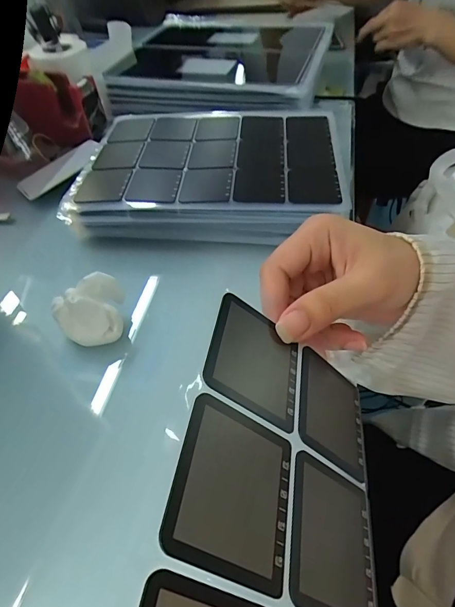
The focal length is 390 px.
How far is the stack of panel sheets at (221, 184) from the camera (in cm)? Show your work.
Opposite edges: (60, 201), (349, 197)
Physical size ≈ 32.6 cm
Size in pixels = √((349 − 60)² + (201 − 197)²) = 289 px
Depth = focal length × physical size / size in pixels = 390 × 32.6 / 289 = 44.0 cm
